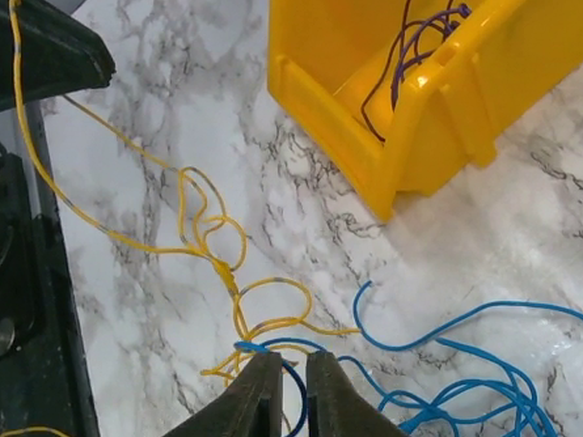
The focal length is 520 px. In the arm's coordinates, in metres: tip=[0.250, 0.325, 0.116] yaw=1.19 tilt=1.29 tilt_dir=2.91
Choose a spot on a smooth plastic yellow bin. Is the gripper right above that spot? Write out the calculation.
Smooth plastic yellow bin: pixel (531, 32)
Going straight down, the gripper lands at: (402, 413)
Offset right in the picture: about 0.081 m
Offset up in the picture: about 0.136 m
Picture right, in the arm's axes = (cos(yaw), sin(yaw)) = (cos(1.19), sin(1.19)) = (0.372, 0.928)
Picture up, in the arm's axes = (-sin(yaw), cos(yaw)) = (-0.928, 0.372)
Move = offset right * picture right + offset up * picture up = 0.081 * (0.372, 0.928) + 0.136 * (-0.928, 0.372) = (-0.096, 0.126) m
New position = tip + move = (0.250, 0.325) + (-0.096, 0.126) = (0.154, 0.451) m
Distance to move = sqrt((-0.096)^2 + 0.126^2) = 0.158 m
Lined up (within 0.02 m)? 0.158 >= 0.02, so no
